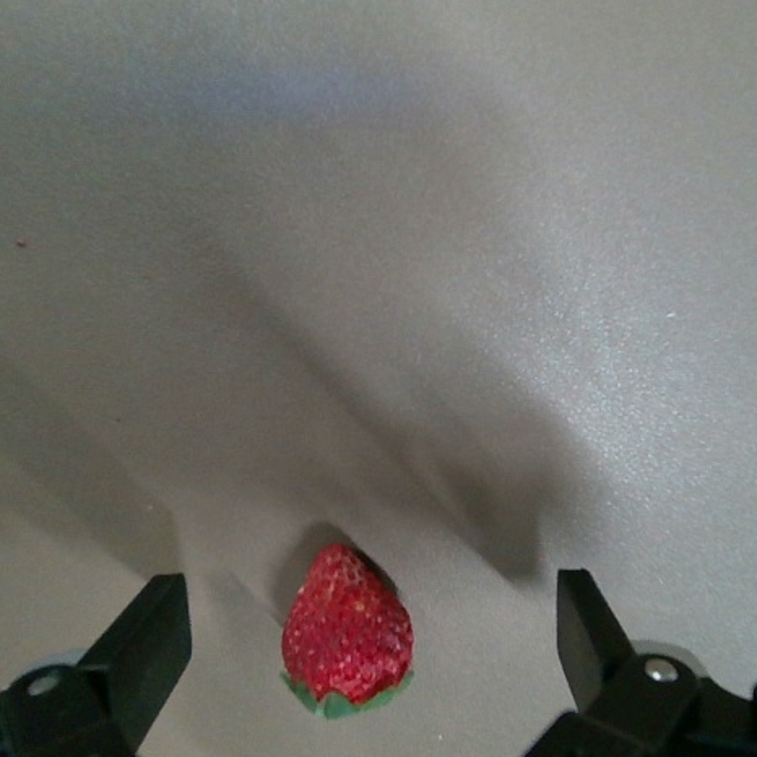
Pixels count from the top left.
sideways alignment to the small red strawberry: Left 4 mm.
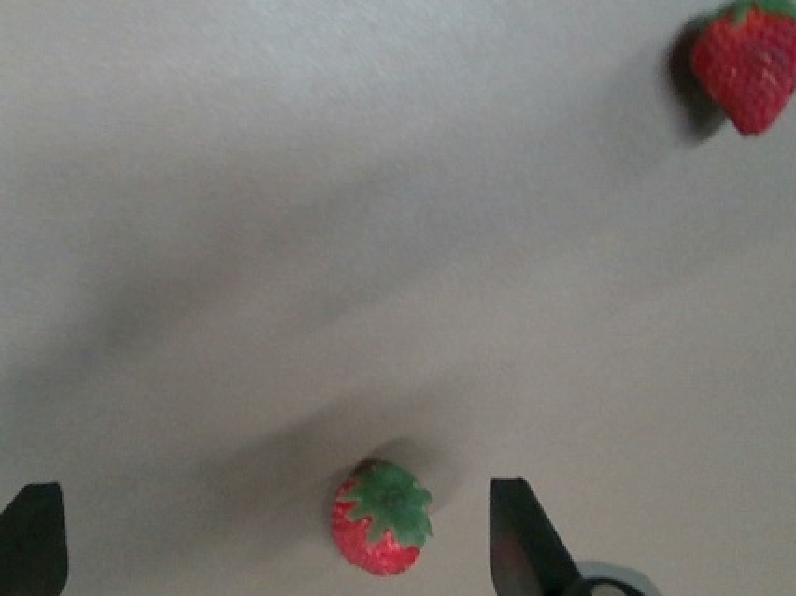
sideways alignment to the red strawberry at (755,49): Right 131 mm.
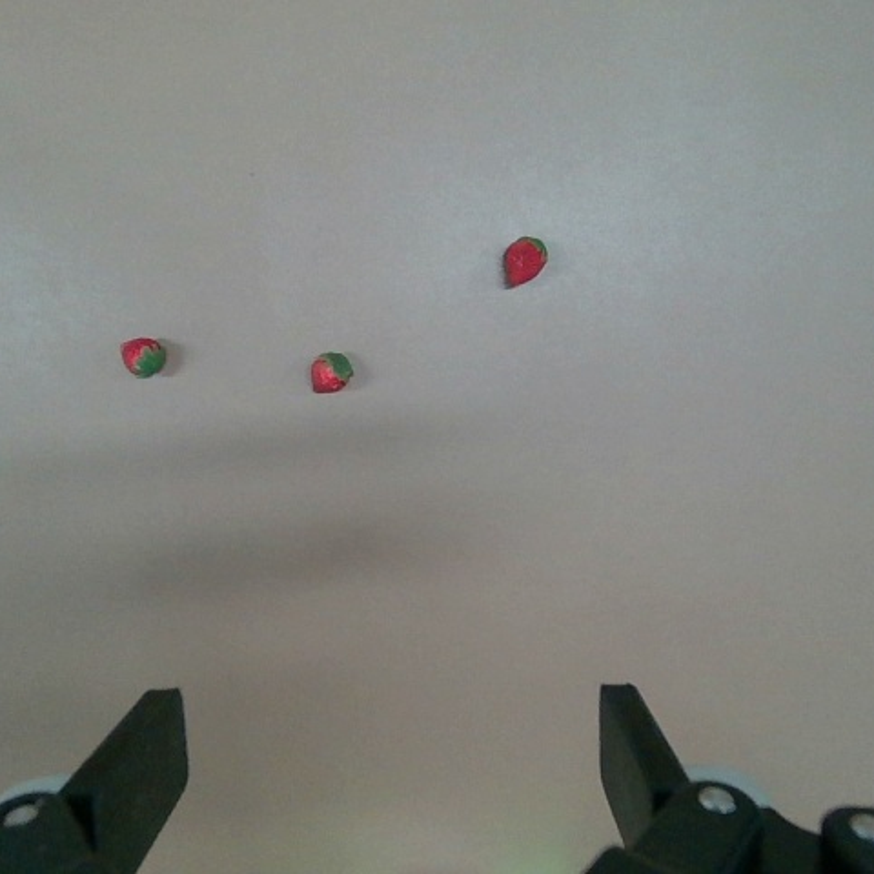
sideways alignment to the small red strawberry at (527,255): Right 82 mm.
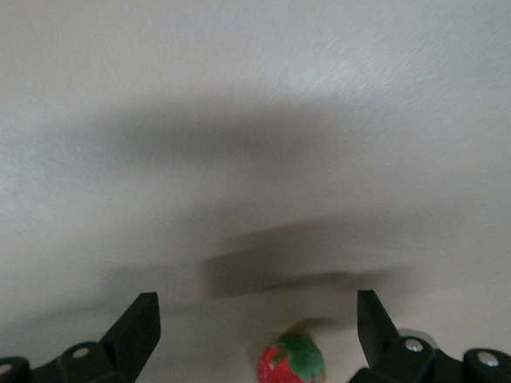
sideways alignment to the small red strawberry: Right 16 mm.
